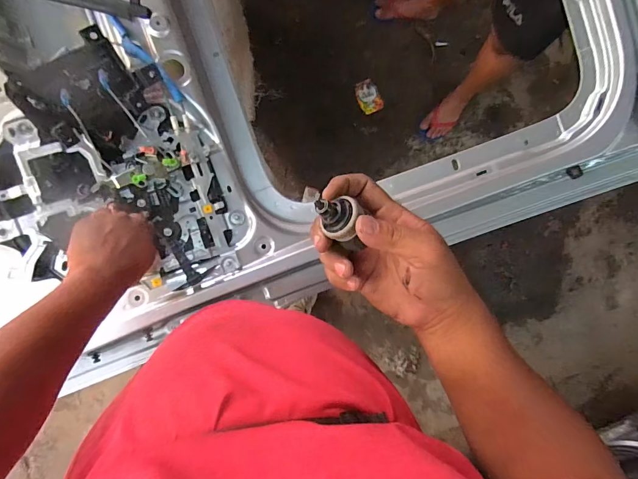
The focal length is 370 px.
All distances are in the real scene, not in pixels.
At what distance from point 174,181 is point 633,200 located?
5.795 feet

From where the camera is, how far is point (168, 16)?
591mm

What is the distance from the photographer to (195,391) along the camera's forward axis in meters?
0.29

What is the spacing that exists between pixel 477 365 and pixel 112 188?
1.775 ft

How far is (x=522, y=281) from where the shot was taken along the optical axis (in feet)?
4.93

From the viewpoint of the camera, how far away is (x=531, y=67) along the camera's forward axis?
1.40 meters

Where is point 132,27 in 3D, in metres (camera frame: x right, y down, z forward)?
(-0.291, -0.331, 0.581)

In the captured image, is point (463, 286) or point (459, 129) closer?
point (463, 286)

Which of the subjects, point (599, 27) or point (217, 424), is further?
point (599, 27)

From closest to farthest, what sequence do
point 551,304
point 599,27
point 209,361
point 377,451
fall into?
1. point 377,451
2. point 209,361
3. point 599,27
4. point 551,304

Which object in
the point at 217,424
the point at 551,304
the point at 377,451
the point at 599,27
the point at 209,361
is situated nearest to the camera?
the point at 377,451

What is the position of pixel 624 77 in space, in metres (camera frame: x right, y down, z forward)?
(0.497, -0.264, 0.606)

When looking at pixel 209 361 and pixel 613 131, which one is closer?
pixel 209 361

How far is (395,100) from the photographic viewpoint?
159.4cm

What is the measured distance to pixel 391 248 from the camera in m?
0.30

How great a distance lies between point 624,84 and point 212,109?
679 mm

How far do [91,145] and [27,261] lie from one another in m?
0.19

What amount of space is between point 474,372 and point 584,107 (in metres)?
0.55

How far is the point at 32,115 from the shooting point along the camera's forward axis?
1.715ft

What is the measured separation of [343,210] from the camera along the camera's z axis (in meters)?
0.30

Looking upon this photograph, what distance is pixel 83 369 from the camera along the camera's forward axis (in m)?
0.59

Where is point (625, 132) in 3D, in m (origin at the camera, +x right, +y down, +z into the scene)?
(0.507, -0.177, 0.616)

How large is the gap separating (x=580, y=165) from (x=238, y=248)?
596 millimetres
